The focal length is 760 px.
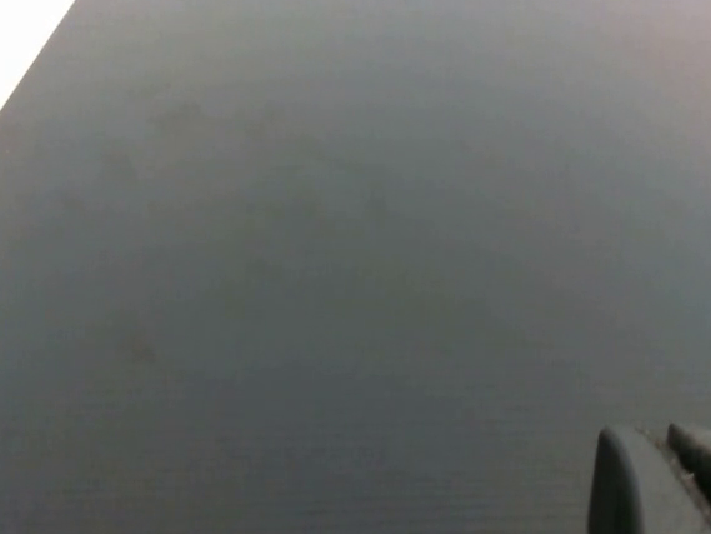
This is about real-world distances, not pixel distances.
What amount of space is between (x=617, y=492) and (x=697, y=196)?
23.3 cm

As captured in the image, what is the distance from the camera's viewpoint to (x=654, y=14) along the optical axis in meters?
0.460

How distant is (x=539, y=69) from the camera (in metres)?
0.392

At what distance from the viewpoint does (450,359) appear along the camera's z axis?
0.740 feet

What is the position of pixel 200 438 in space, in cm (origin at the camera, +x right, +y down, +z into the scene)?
(-4.1, 4.5, 20.0)

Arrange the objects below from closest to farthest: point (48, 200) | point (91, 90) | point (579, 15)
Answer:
point (48, 200) → point (91, 90) → point (579, 15)

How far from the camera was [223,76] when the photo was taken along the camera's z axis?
37.1 cm

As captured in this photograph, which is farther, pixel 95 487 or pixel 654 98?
pixel 654 98

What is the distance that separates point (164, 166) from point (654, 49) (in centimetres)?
27.6

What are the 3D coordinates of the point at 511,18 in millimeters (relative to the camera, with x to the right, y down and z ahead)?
(91, -145, 448)

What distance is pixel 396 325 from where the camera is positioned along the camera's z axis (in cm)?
23.7

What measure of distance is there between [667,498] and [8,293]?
0.212 metres

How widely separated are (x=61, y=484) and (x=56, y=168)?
0.500 feet

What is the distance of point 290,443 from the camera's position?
0.199 metres

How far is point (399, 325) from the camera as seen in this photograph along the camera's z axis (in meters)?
0.237

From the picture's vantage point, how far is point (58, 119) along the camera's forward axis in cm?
33.2

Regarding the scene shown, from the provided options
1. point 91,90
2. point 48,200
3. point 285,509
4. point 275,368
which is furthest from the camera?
point 91,90

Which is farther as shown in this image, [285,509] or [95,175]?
[95,175]

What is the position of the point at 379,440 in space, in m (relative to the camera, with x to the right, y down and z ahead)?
(0.006, 0.046, 0.201)

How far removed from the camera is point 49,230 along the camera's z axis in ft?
0.880

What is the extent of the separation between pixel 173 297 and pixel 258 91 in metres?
0.149

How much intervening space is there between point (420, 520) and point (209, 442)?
2.30 inches

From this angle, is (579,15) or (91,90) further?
(579,15)
